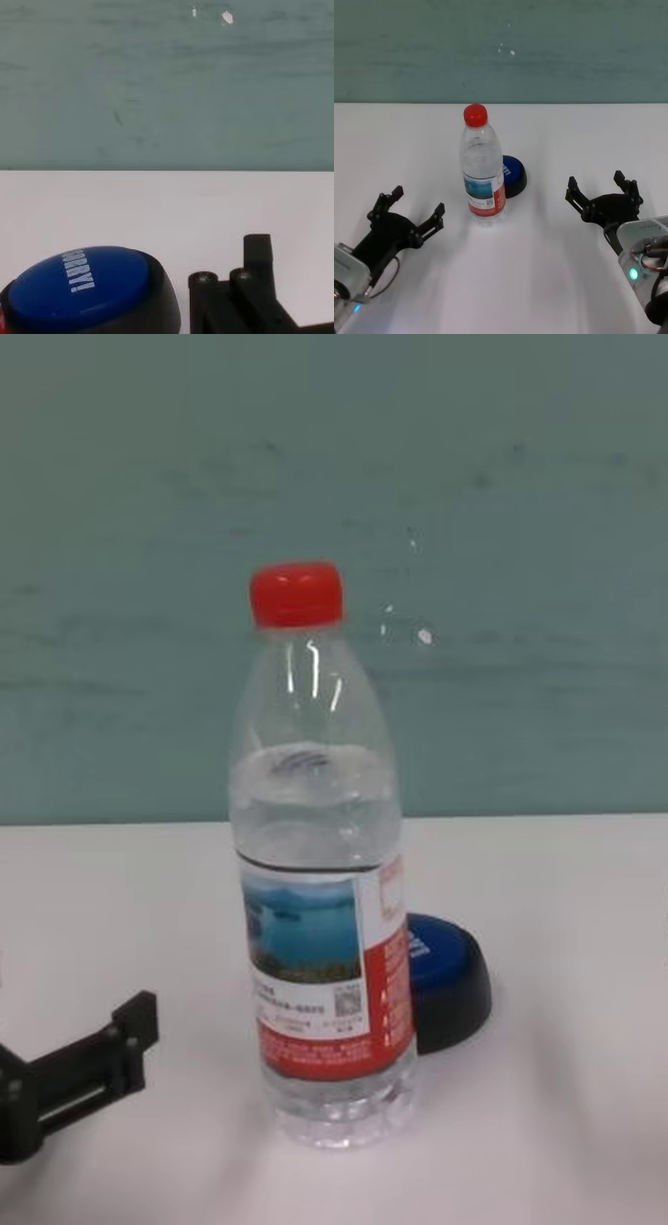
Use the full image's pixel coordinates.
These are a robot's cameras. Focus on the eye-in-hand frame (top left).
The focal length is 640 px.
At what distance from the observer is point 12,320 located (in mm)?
294

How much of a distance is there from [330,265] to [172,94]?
218 millimetres

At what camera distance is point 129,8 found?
506mm

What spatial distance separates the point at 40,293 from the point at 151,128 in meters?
0.259

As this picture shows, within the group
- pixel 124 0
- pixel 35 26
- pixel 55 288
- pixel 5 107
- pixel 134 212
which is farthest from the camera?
pixel 5 107

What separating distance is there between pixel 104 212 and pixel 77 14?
0.541 feet

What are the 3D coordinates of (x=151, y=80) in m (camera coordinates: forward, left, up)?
(0.522, 0.012, 0.070)

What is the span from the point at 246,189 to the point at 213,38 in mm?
118

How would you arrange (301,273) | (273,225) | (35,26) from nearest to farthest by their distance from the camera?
(301,273) → (273,225) → (35,26)

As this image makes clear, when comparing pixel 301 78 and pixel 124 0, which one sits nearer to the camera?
pixel 301 78

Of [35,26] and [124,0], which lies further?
[35,26]

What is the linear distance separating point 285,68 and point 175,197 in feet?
0.421

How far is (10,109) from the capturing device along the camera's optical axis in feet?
1.914

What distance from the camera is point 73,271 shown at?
307 millimetres

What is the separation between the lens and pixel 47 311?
28.7 centimetres

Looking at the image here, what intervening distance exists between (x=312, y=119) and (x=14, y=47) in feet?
0.845

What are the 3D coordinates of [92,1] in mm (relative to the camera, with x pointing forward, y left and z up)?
(516, 58, 131)

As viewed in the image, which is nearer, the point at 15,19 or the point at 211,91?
the point at 211,91

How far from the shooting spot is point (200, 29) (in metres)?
0.491

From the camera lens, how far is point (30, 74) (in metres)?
0.562

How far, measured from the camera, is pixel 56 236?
0.449m

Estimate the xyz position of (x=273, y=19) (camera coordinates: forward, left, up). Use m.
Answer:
(0.467, -0.078, 0.109)

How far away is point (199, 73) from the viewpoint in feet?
1.655
